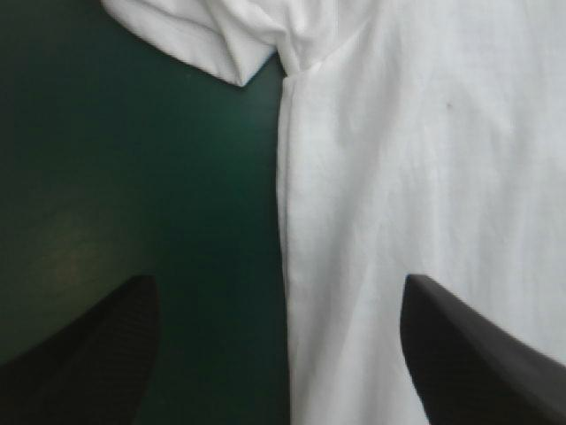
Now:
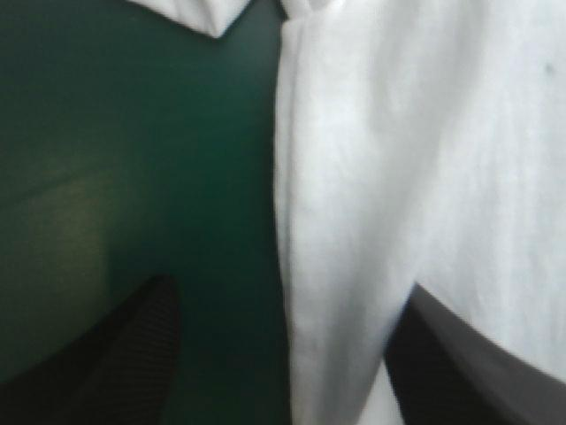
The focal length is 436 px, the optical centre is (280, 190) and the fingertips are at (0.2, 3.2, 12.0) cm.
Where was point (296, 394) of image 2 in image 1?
[292, 332]
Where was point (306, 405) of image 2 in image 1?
[300, 339]
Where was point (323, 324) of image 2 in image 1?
[311, 277]
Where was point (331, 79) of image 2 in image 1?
[312, 110]
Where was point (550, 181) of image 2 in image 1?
[457, 177]
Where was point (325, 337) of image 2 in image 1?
[313, 288]
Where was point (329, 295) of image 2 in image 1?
[315, 256]
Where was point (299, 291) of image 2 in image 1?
[293, 253]
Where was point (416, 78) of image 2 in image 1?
[365, 110]
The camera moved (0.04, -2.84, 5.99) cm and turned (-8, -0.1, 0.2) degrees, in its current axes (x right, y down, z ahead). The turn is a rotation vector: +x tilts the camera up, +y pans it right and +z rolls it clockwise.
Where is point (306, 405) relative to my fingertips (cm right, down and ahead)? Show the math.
In image 1: (300, 339)
Lens distortion: small
Corrected for the turn = (300, 339) rotated by (8, 0.1, -0.2) degrees = (300, 274)
Shift in y = 274 - 405 = -131 px
Pixels from centre = 274 - 190 = 84 px
Depth = (focal length · move down - pixels from centre · move ahead) / shift = (436 · (-2.84) - 84 · 5.99) / (-131) = (-1238.24 - 503.16) / (-131) = -1741.4 / (-131) = 13.3 cm
Right of the camera = (x - centre x) · depth / focal length = (306 - 280) · 13.3 / 436 = 0.8 cm
Down from the camera = (y - centre y) · depth / focal length = (405 - 190) · 13.3 / 436 = 6.6 cm
From the fingertips = (right, down, depth) - fingertips = (0.8, 6.6, 13.3) - (0.2, 3.2, 12.0) = (0.6, 3.4, 1.3) cm
Between the fingers? no
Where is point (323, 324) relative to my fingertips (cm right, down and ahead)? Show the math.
In image 1: (311, 277)
Lens distortion: small
Corrected for the turn = (311, 277) rotated by (8, 0.1, -0.2) degrees = (311, 215)
Shift in y = 215 - 324 = -109 px
Pixels from centre = 215 - 190 = 25 px
Depth = (focal length · move down - pixels from centre · move ahead) / shift = (436 · (-2.84) - 25 · 5.99) / (-109) = (-1238.24 - 149.75) / (-109) = -1387.99 / (-109) = 12.7 cm
Right of the camera = (x - centre x) · depth / focal length = (323 - 280) · 12.7 / 436 = 1.3 cm
Down from the camera = (y - centre y) · depth / focal length = (324 - 190) · 12.7 / 436 = 3.9 cm
From the fingertips = (right, down, depth) - fingertips = (1.3, 3.9, 12.7) - (0.2, 3.2, 12.0) = (1.1, 0.7, 0.7) cm
Between the fingers? maybe
